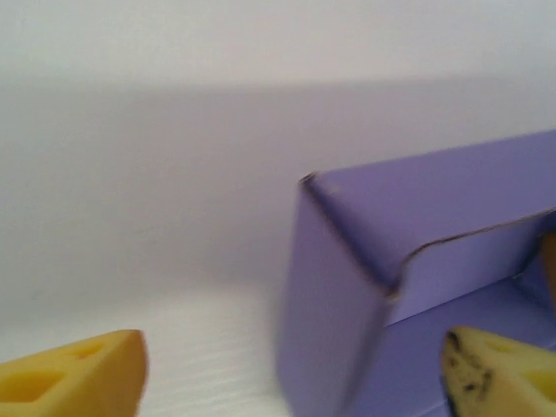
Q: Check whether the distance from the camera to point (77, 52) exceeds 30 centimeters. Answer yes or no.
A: No
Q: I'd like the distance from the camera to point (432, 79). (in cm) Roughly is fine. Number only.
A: 22
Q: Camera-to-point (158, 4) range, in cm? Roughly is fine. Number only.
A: 18
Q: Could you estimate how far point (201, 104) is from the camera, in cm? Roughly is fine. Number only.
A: 18
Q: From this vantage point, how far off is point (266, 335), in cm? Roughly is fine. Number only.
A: 17
